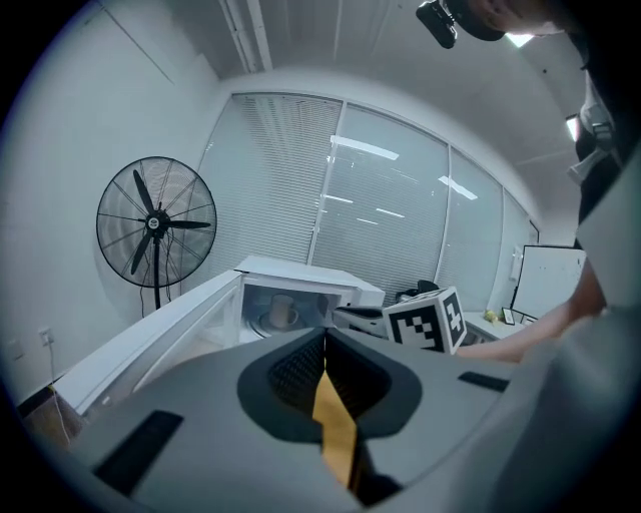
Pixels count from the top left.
does the cup seen at (282, 312) sit further than 100 cm away from the lens
True or false?
False
the camera and the surface at (455, 243) more than 180 cm apart? True or false?
False
Tell me if the surface at (244, 218) is beyond 50 cm from the camera. True or false?
True
distance camera the surface at (382, 281)
Report lengths in cm. Just the number.
111.6
How far into the scene is the surface at (443, 160), counting from the camera in cm? Just the number.
108.3
From this vantage point, how far off is the surface at (355, 210) in cm? Just the number.
106.7
